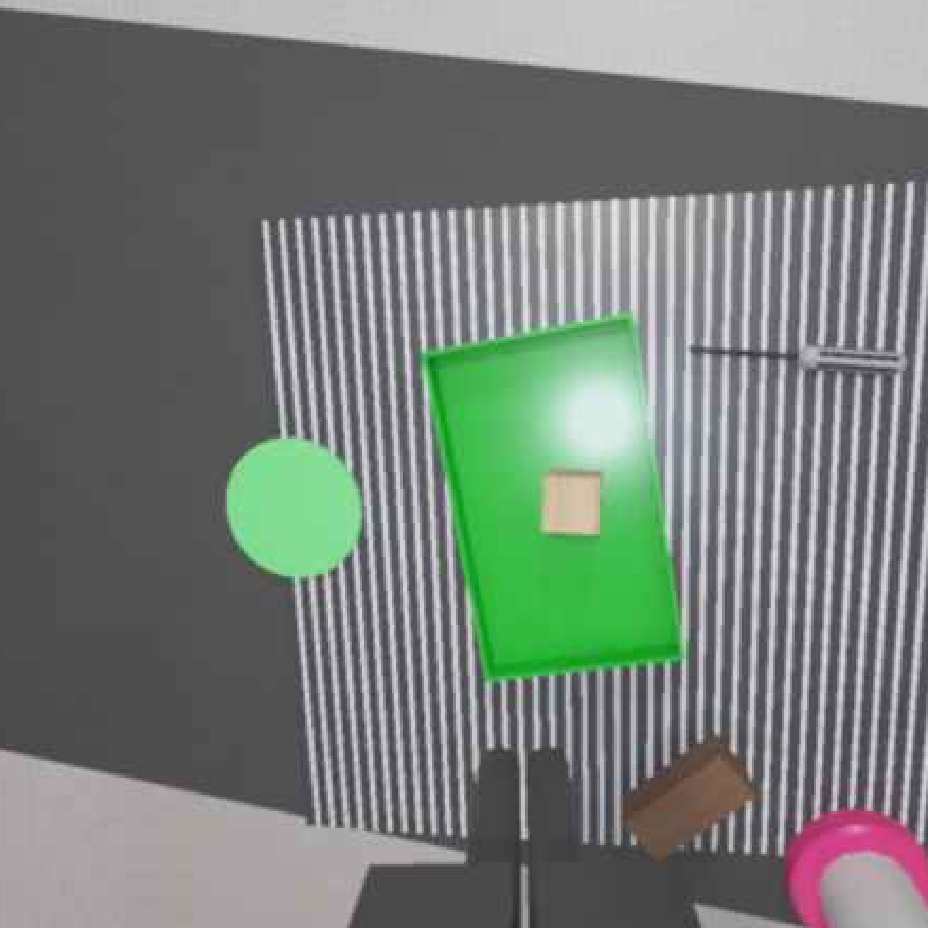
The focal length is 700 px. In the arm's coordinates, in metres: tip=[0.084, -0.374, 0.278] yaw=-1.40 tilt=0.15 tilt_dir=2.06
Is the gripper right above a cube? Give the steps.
Cube: at (573, 501)
Spot straight below the gripper: (590, 513)
Offset right in the picture ≈ -0.010 m
Offset up in the picture ≈ 0.007 m
Picture right, in the arm's axes = (cos(yaw), sin(yaw)) = (cos(-1.40), sin(-1.40)) = (0.170, -0.985)
Picture up, in the arm's axes = (-sin(yaw), cos(yaw)) = (0.985, 0.170)
Move = offset right × picture right + offset up × picture up = -0.010 × (0.170, -0.985) + 0.007 × (0.985, 0.170) = (0.005, 0.011) m
New position = tip + move = (0.084, -0.374) + (0.005, 0.011) = (0.089, -0.363) m
Length of the move = √(0.005² + 0.011²) = 0.012 m
Lined up (within 0.02 m)? 0.012 < 0.02, so yes
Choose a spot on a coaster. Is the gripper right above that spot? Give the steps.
Coaster: at (295, 507)
Spot straight below the gripper: (590, 513)
Offset right in the picture ≈ -0.196 m
Offset up in the picture ≈ -0.007 m
Picture right, in the arm's axes = (cos(yaw), sin(yaw)) = (cos(-1.40), sin(-1.40)) = (0.170, -0.985)
Picture up, in the arm's axes = (-sin(yaw), cos(yaw)) = (0.985, 0.170)
Move = offset right × picture right + offset up × picture up = -0.196 × (0.170, -0.985) + (-0.007) × (0.985, 0.170) = (-0.040, 0.192) m
New position = tip + move = (0.084, -0.374) + (-0.040, 0.192) = (0.044, -0.182) m
Length of the move = √((-0.040)² + 0.192²) = 0.196 m
Lined up (within 0.02 m)? 0.196 ≥ 0.02, so no
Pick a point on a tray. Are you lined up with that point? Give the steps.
Tray: at (496, 490)
Spot straight below the gripper: (590, 513)
Offset right in the picture ≈ -0.061 m
Offset up in the picture ≈ 0.006 m
Picture right, in the arm's axes = (cos(yaw), sin(yaw)) = (cos(-1.40), sin(-1.40)) = (0.170, -0.985)
Picture up, in the arm's axes = (-sin(yaw), cos(yaw)) = (0.985, 0.170)
Move = offset right × picture right + offset up × picture up = -0.061 × (0.170, -0.985) + 0.006 × (0.985, 0.170) = (-0.004, 0.061) m
New position = tip + move = (0.084, -0.374) + (-0.004, 0.061) = (0.080, -0.313) m
Length of the move = √((-0.004)² + 0.061²) = 0.061 m
Lined up (within 0.02 m)? 0.061 ≥ 0.02, so no
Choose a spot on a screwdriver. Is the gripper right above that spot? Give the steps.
Screwdriver: at (829, 359)
Spot straight below the gripper: (590, 513)
Offset right in the picture ≈ 0.133 m
Offset up in the picture ≈ 0.088 m
Picture right, in the arm's axes = (cos(yaw), sin(yaw)) = (cos(-1.40), sin(-1.40)) = (0.170, -0.985)
Picture up, in the arm's axes = (-sin(yaw), cos(yaw)) = (0.985, 0.170)
Move = offset right × picture right + offset up × picture up = 0.133 × (0.170, -0.985) + 0.088 × (0.985, 0.170) = (0.109, -0.116) m
New position = tip + move = (0.084, -0.374) + (0.109, -0.116) = (0.193, -0.490) m
Length of the move = √(0.109² + (-0.116)²) = 0.159 m
Lined up (within 0.02 m)? 0.159 ≥ 0.02, so no
